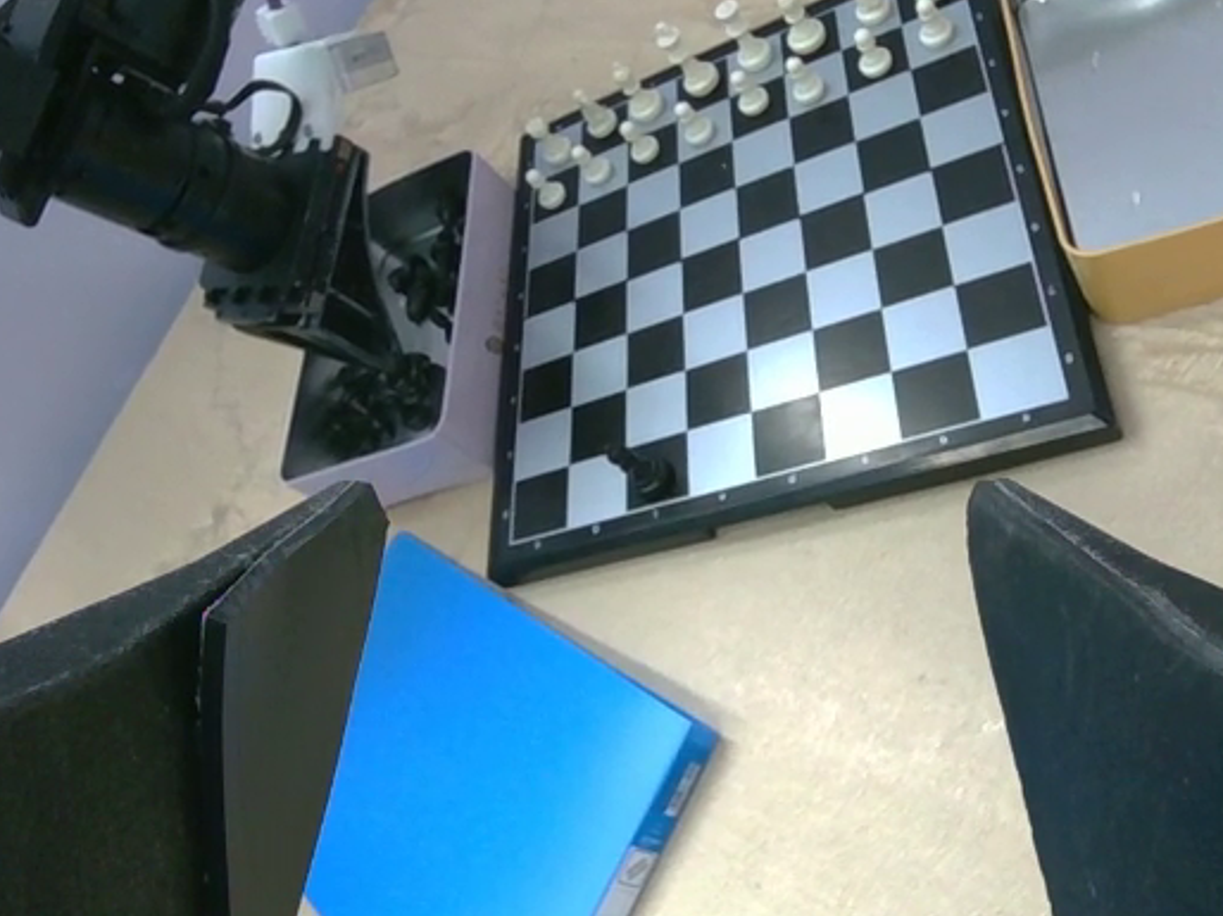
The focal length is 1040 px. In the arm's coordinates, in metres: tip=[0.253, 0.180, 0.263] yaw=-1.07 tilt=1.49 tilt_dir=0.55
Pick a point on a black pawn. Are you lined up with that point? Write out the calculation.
Black pawn: pixel (653, 479)
Going straight down, the gripper lands at: (1073, 809)
Offset right in the image ≈ -0.145 m
Offset up in the image ≈ 0.148 m
Image right, in the arm's axes = (cos(yaw), sin(yaw)) = (cos(-1.07), sin(-1.07)) = (0.480, -0.877)
Image up, in the arm's axes = (-sin(yaw), cos(yaw)) = (0.877, 0.480)
Move = offset right × image right + offset up × image up = -0.145 × (0.480, -0.877) + 0.148 × (0.877, 0.480) = (0.060, 0.198) m
Goal = tip + move = (0.253, 0.180) + (0.060, 0.198) = (0.313, 0.378) m
Length of the move = √(0.060² + 0.198²) = 0.207 m
Lined up (within 0.02 m)? 0.207 ≥ 0.02, so no
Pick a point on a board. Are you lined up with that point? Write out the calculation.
Board: pixel (800, 324)
Going straight down, the gripper lands at: (1073, 809)
Offset right in the image ≈ -0.071 m
Offset up in the image ≈ 0.204 m
Image right, in the arm's axes = (cos(yaw), sin(yaw)) = (cos(-1.07), sin(-1.07)) = (0.480, -0.877)
Image up, in the arm's axes = (-sin(yaw), cos(yaw)) = (0.877, 0.480)
Move = offset right × image right + offset up × image up = -0.071 × (0.480, -0.877) + 0.204 × (0.877, 0.480) = (0.145, 0.160) m
Goal = tip + move = (0.253, 0.180) + (0.145, 0.160) = (0.398, 0.340) m
Length of the move = √(0.145² + 0.160²) = 0.216 m
Lined up (within 0.02 m)? 0.216 ≥ 0.02, so no
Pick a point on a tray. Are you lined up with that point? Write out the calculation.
Tray: pixel (1221, 98)
Going straight down, the gripper lands at: (1073, 809)
Offset right in the image ≈ 0.114 m
Offset up in the image ≈ 0.258 m
Image right, in the arm's axes = (cos(yaw), sin(yaw)) = (cos(-1.07), sin(-1.07)) = (0.480, -0.877)
Image up, in the arm's axes = (-sin(yaw), cos(yaw)) = (0.877, 0.480)
Move = offset right × image right + offset up × image up = 0.114 × (0.480, -0.877) + 0.258 × (0.877, 0.480) = (0.281, 0.024) m
Goal = tip + move = (0.253, 0.180) + (0.281, 0.024) = (0.534, 0.204) m
Length of the move = √(0.281² + 0.024²) = 0.282 m
Lined up (within 0.02 m)? 0.282 ≥ 0.02, so no
